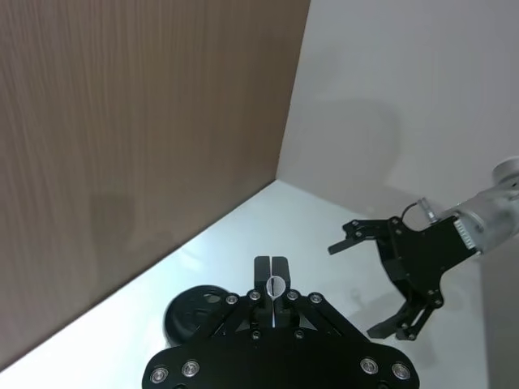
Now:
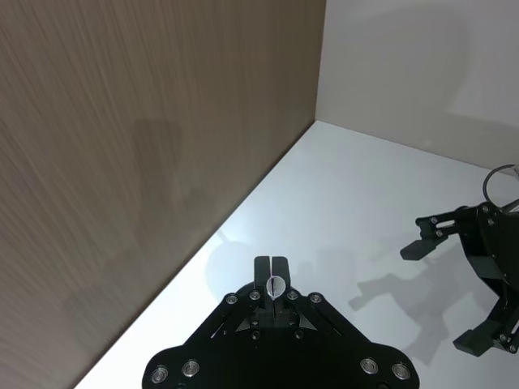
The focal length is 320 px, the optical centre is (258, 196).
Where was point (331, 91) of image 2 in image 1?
[291, 156]
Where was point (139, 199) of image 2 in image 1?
[108, 193]
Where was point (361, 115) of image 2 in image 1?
[315, 180]
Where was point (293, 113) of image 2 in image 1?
[257, 167]
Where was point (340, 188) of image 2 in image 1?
[289, 236]
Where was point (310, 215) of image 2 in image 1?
[260, 253]
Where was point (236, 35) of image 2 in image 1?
[219, 83]
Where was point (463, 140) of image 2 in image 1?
[397, 212]
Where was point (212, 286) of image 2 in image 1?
[155, 301]
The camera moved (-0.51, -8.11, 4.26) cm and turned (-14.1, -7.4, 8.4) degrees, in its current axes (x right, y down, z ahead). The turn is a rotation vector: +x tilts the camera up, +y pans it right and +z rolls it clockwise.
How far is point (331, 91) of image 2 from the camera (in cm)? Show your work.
Match in image 1: (291, 156)
Lens distortion: small
Without the rotation = (291, 156) rotated by (14.1, 7.4, -8.4) degrees = (324, 62)
Parallax in y = 62 − 91 = -29 px
Pixels from centre = 62 − 196 = -134 px
Depth = (focal length × move down − pixels from centre × move ahead) ÷ parallax = (320 × (-8.11) − (-134) × 4.26) ÷ (-29) = (-2595.2 − (-570.84)) ÷ (-29) = -2024.36 ÷ (-29) = 69.8 cm
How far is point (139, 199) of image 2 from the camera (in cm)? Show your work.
Match in image 1: (108, 193)
Lens distortion: small
Without the rotation = (108, 193) rotated by (14.1, 7.4, -8.4) degrees = (148, 134)
Parallax in y = 134 − 199 = -65 px
Pixels from centre = 134 − 196 = -62 px
Depth = (focal length × move down − pixels from centre × move ahead) ÷ parallax = (320 × (-8.11) − (-62) × 4.26) ÷ (-65) = (-2595.2 − (-264.12)) ÷ (-65) = -2331.08 ÷ (-65) = 35.9 cm
